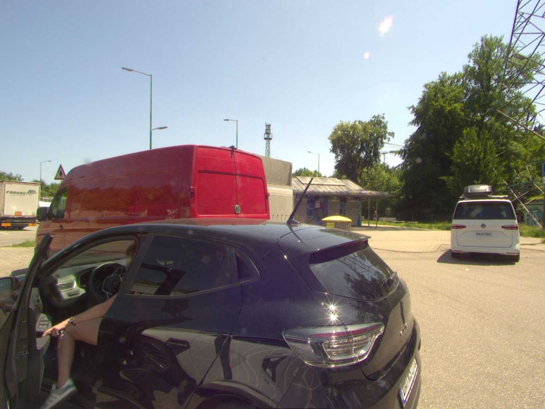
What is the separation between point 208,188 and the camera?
5190 mm

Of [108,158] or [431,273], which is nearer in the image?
[108,158]

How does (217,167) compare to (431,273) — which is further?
(431,273)

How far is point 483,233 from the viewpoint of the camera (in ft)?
31.4

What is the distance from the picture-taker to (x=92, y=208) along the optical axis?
6.80 m

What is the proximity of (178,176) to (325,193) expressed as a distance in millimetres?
23039

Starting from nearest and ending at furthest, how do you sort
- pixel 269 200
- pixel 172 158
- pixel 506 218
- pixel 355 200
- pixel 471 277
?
1. pixel 172 158
2. pixel 269 200
3. pixel 471 277
4. pixel 506 218
5. pixel 355 200

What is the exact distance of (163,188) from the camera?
5394 millimetres

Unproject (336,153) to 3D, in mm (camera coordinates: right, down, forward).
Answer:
(13029, -9908, 67705)

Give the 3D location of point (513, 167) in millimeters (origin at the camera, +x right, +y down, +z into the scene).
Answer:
(34954, -5248, 46605)

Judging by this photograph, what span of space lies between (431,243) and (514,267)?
6.85 metres

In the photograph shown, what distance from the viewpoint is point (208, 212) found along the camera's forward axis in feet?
16.9

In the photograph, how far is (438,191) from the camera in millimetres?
48587

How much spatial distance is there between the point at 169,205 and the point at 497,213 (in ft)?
30.3

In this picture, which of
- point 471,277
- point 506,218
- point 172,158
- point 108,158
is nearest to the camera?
point 172,158

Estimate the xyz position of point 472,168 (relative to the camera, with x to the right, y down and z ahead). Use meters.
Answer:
(18.59, -3.25, 30.05)

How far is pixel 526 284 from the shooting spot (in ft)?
21.8

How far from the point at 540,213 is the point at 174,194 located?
42476mm

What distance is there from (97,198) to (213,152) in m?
2.94

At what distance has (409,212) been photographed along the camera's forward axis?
55.9m

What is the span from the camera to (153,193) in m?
5.55

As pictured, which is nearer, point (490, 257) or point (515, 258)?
point (515, 258)

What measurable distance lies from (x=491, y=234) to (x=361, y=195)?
753 inches
